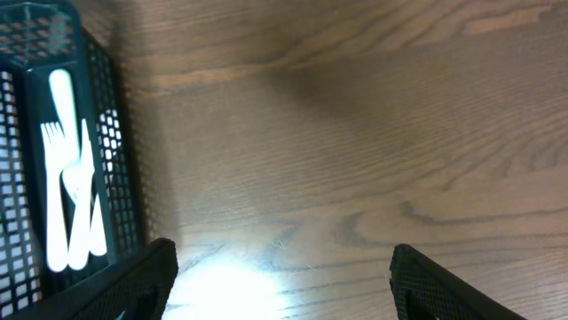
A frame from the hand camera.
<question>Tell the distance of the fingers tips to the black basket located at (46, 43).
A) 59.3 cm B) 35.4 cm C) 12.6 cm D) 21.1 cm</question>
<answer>B</answer>
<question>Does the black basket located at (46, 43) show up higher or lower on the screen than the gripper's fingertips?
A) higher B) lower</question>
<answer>A</answer>
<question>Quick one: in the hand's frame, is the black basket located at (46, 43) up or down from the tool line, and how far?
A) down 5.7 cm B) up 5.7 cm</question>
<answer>B</answer>
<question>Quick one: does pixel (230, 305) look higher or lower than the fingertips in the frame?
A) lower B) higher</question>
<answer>A</answer>
